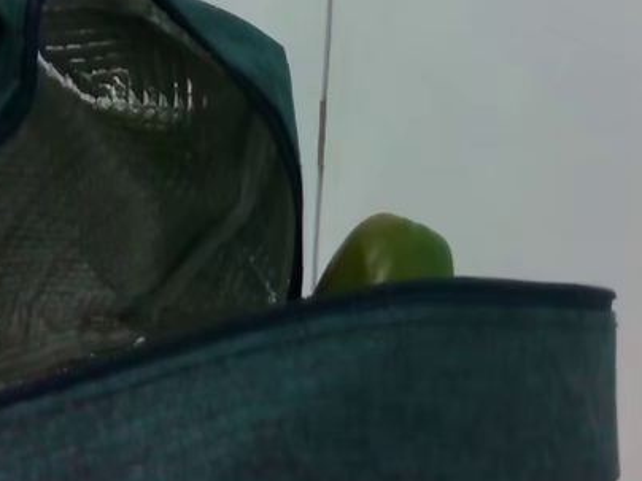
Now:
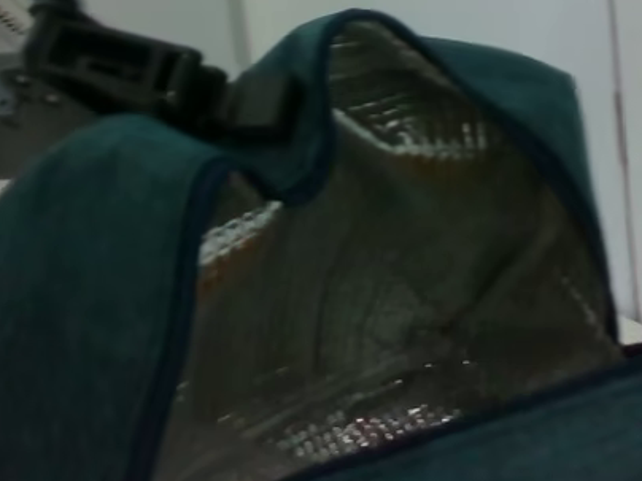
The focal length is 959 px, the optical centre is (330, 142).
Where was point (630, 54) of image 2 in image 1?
[343, 62]
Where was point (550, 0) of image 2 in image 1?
out of view
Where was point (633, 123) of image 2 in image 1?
[337, 132]
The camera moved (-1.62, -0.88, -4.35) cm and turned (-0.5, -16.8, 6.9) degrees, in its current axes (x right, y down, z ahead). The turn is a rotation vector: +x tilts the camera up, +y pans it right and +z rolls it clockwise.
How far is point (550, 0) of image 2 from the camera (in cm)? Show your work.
Match in image 1: out of view, so can't triangulate
Depth ≈ 59.3 cm
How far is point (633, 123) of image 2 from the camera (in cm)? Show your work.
Match in image 1: (337, 132)
Lens distortion: small
Without the rotation = (337, 132) rotated by (0.5, 16.8, -6.9) degrees = (625, 105)
Shift in y = 105 - 123 = -18 px
Pixels from centre = 105 - 142 = -37 px
Depth = (focal length · move down - pixels from centre · move ahead) / shift = (959 · (-0.88) - (-37) · (-4.35)) / (-18) = (-843.92 - 160.95) / (-18) = -1004.87 / (-18) = 55.8 cm
